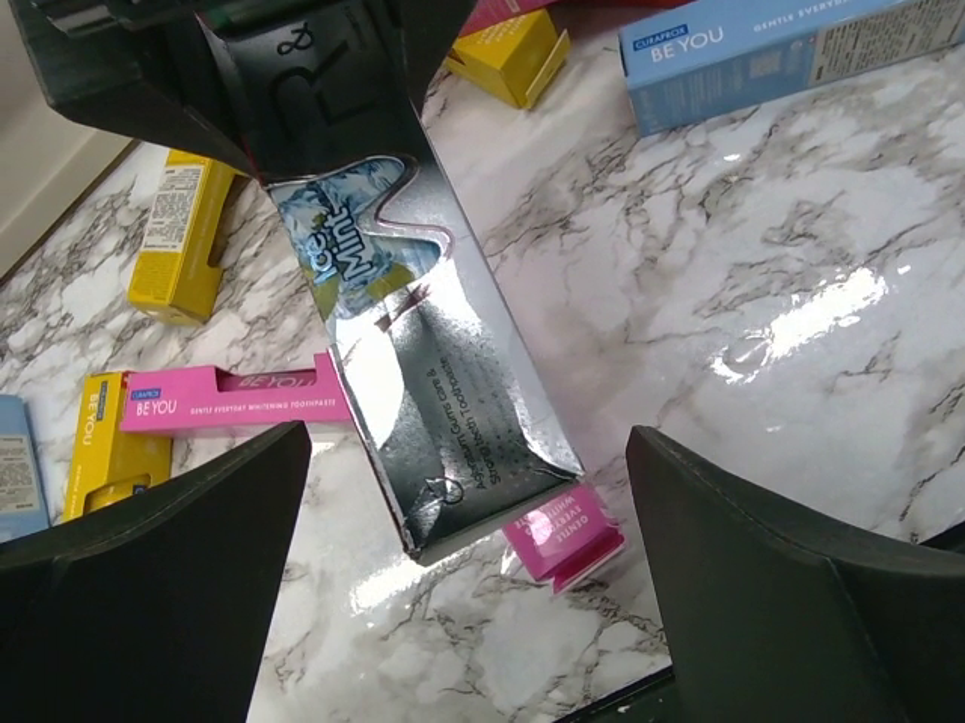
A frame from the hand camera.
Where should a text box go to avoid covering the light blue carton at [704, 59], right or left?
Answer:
left
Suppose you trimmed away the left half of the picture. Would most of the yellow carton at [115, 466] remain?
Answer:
no
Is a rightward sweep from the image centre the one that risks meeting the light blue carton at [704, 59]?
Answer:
yes
